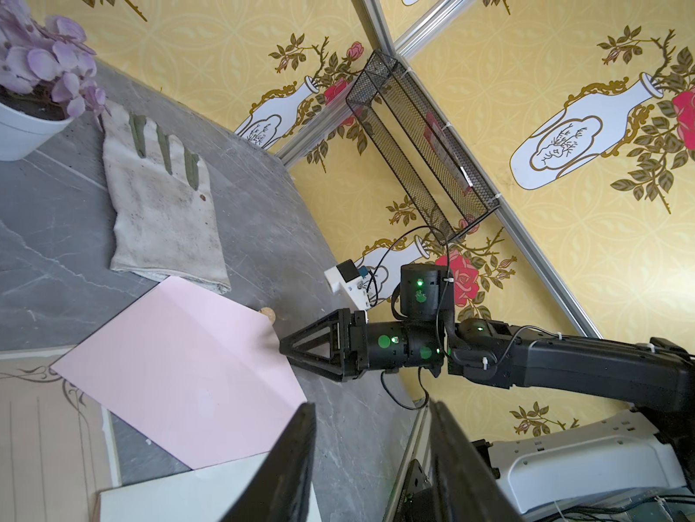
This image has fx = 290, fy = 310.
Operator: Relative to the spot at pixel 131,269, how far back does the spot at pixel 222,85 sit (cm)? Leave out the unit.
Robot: 30.3
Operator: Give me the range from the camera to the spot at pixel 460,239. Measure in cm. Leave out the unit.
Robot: 71.1
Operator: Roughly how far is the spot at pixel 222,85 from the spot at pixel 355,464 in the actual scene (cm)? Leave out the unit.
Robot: 67.5
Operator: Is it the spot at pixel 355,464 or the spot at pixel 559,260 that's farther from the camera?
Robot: spot at pixel 559,260
